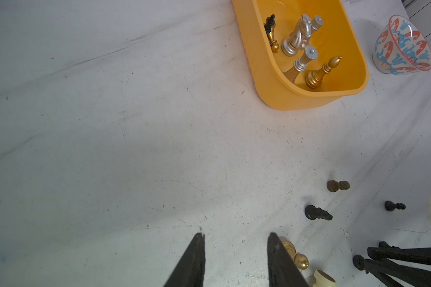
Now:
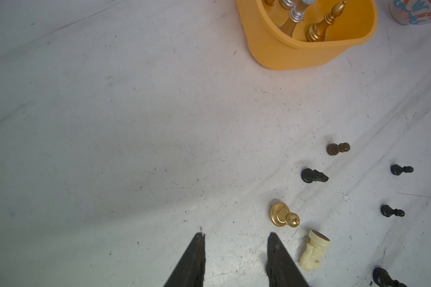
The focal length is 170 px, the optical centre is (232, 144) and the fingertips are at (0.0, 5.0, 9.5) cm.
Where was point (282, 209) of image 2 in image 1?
[289, 249]
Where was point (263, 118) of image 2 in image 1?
[268, 155]
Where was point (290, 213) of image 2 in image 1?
[298, 255]
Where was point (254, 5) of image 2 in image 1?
[265, 55]
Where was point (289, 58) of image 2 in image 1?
[292, 101]
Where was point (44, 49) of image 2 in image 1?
[60, 82]
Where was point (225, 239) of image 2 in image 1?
[232, 282]
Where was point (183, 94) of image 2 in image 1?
[194, 130]
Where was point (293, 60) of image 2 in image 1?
[297, 104]
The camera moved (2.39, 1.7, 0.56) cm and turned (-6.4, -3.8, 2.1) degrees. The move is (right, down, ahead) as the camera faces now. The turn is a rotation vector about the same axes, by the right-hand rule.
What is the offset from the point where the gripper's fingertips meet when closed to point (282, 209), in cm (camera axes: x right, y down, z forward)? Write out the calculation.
Match in image 1: (289, 249)
Lens distortion: small
Corrected for the turn = (289, 249) rotated by (6.4, 3.8, -2.1) degrees = (301, 224)
Disparity in x = 301 − 282 = 19 px
Pixels from centre = 301 − 232 = 69 px
Depth = (focal length × move right − pixels from centre × move ahead) ÷ disparity = (170 × 2.39 − 69 × 0.56) ÷ 19 = (406.3 − 38.64) ÷ 19 = 367.66 ÷ 19 = 19.4 cm
Right of the camera ≈ 5.7 cm
Down from the camera ≈ 7.0 cm
Offset = (right, down, depth) − fingertips = (5.7, 7.0, 19.4) − (0.0, 5.0, 9.5) = (5.7, 2.0, 9.9) cm
Is that point where the fingertips would close? no
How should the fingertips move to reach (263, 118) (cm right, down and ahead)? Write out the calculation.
Match in image 1: (268, 155)
Lens distortion: small
Corrected for the turn = (268, 155) rotated by (6.4, 3.8, -2.1) degrees = (280, 134)
Disparity in x = 280 − 263 = 17 px
Pixels from centre = 280 − 232 = 48 px
Depth = (focal length × move right − pixels from centre × move ahead) ÷ disparity = (170 × 2.39 − 48 × 0.56) ÷ 17 = (406.3 − 26.88) ÷ 17 = 379.42 ÷ 17 = 22.3 cm
Right of the camera ≈ 4.1 cm
Down from the camera ≈ -3.1 cm
Offset = (right, down, depth) − fingertips = (4.1, -3.1, 22.3) − (0.0, 5.0, 9.5) = (4.1, -8.1, 12.8) cm
Is that point where the fingertips would close? no
